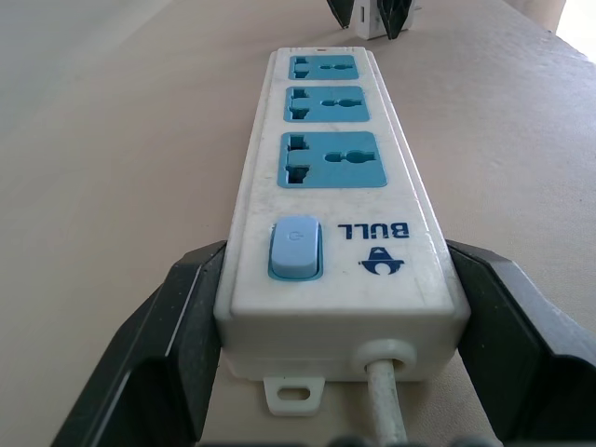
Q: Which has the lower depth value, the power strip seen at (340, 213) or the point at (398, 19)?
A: the power strip seen at (340, 213)
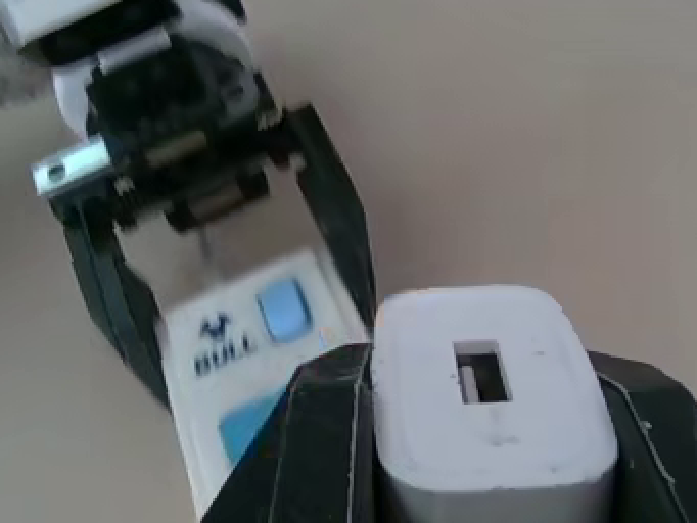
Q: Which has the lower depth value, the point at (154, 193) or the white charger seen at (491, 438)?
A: the white charger seen at (491, 438)
